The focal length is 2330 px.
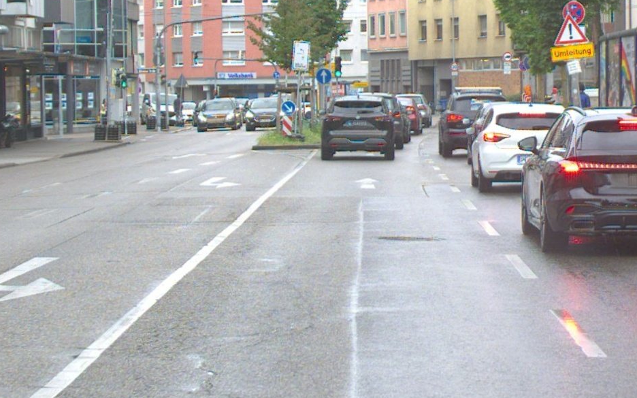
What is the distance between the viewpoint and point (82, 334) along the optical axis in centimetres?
1532

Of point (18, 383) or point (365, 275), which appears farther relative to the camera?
point (365, 275)

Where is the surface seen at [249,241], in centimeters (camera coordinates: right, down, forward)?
(-75, 46, 2532)

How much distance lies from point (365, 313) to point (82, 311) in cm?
207

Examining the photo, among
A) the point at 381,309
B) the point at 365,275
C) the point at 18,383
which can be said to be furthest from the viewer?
the point at 365,275

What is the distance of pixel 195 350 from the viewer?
1459 centimetres

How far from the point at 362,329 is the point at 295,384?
9.65 feet

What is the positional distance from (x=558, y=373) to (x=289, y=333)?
272 centimetres

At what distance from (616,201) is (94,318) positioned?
24.2 ft

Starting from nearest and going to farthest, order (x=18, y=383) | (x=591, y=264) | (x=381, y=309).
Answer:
1. (x=18, y=383)
2. (x=381, y=309)
3. (x=591, y=264)

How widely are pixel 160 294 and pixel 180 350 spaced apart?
387 centimetres

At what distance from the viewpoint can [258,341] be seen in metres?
15.1

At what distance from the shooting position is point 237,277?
2029 centimetres

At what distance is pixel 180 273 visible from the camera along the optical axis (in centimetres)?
2076

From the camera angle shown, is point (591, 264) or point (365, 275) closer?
point (365, 275)

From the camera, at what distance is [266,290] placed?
1950cm

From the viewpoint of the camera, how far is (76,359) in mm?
13773

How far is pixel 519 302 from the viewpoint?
18.1 metres

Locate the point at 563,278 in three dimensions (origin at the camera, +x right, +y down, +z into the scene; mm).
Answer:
(2127, 691, 20291)

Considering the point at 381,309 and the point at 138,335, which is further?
the point at 381,309

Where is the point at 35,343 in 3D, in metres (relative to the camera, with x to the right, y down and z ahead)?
(-1.81, 0.91, 14.99)

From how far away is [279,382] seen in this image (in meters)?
13.0

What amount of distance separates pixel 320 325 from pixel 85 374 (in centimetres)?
328
